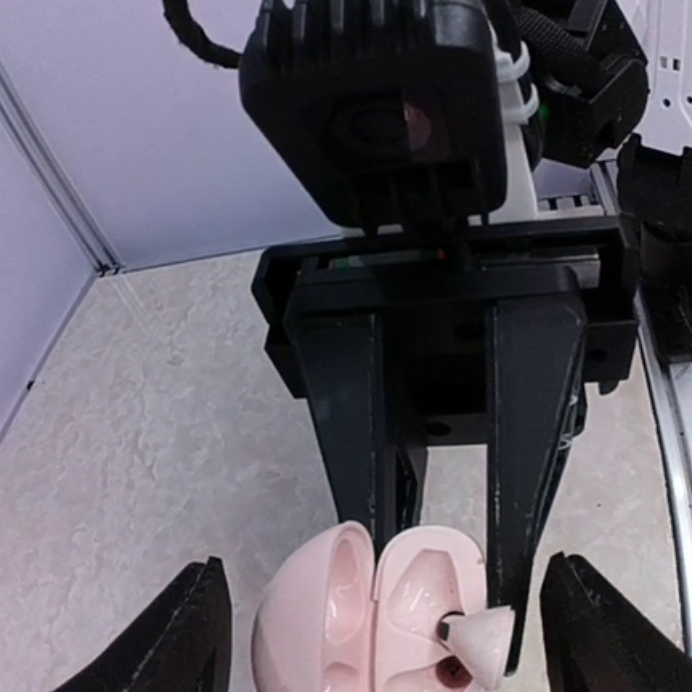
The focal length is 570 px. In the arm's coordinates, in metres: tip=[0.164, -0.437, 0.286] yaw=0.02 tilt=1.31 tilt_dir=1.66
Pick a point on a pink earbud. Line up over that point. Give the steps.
Pink earbud: pixel (480, 638)
Where the gripper would land: (384, 588)
Error right in the image ≈ 0.017 m
Error up in the image ≈ -0.011 m
Image right, in the arm's axes = (cos(yaw), sin(yaw)) = (cos(0.02), sin(0.02)) = (1.000, 0.020)
Image up, in the arm's axes = (-sin(yaw), cos(yaw)) = (-0.020, 1.000)
Move = error right * image right + error up * image up = 0.017 * (1.000, 0.020) + (-0.011) * (-0.020, 1.000) = (0.017, -0.011) m
Goal = tip + move = (0.164, -0.437) + (0.017, -0.011) = (0.181, -0.448) m
Distance to move = sqrt(0.017^2 + (-0.011)^2) = 0.02025 m
Lined up already (within 0.02 m)? 0.02025 >= 0.02, so no
